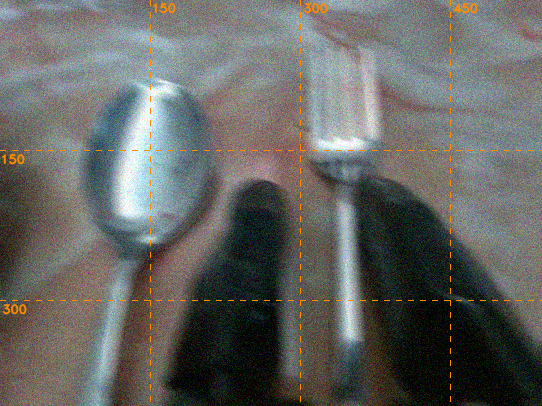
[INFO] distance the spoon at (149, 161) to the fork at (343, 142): 66 mm
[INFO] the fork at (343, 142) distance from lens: 121 mm
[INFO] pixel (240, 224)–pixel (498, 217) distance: 83 mm
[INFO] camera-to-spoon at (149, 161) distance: 106 mm
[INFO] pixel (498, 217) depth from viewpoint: 109 mm
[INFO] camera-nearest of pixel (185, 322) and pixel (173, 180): Pixel (185, 322)
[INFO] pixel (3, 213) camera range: 110 mm
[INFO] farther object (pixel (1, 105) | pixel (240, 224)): Pixel (1, 105)
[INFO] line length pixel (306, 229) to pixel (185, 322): 48 mm
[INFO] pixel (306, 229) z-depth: 105 mm
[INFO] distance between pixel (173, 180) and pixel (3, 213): 58 mm
